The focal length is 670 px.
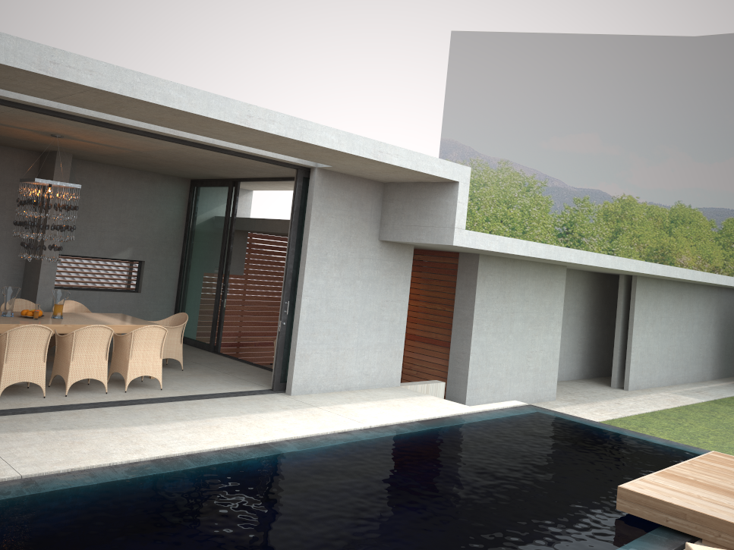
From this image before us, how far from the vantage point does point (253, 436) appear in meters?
7.42

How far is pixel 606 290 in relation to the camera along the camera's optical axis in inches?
772

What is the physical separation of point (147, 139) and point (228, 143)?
1061 millimetres

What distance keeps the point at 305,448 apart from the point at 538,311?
27.1 feet

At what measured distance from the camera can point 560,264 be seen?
14171 mm

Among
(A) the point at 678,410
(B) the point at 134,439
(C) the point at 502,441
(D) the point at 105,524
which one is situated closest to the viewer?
(D) the point at 105,524

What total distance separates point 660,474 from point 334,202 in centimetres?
552

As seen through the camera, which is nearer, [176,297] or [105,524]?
[105,524]

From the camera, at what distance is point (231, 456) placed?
263 inches

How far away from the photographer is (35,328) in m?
7.81

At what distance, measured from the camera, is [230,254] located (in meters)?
12.5

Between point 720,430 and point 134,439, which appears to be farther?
point 720,430

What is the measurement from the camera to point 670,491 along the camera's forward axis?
20.2 feet

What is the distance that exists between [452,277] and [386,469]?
6935 mm

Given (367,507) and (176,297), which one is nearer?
(367,507)

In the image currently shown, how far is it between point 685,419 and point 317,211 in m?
9.78

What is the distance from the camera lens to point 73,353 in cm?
824

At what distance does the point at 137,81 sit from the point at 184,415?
12.8ft

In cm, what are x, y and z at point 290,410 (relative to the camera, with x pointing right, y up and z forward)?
(-98, -172, 882)

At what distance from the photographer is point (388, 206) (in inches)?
414

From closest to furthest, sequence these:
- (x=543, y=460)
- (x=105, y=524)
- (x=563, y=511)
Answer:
(x=105, y=524), (x=563, y=511), (x=543, y=460)

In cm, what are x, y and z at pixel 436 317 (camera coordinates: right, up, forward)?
(138, -84, 1354)

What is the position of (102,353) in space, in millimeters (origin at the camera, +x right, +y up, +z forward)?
(-3281, -962, 8485)
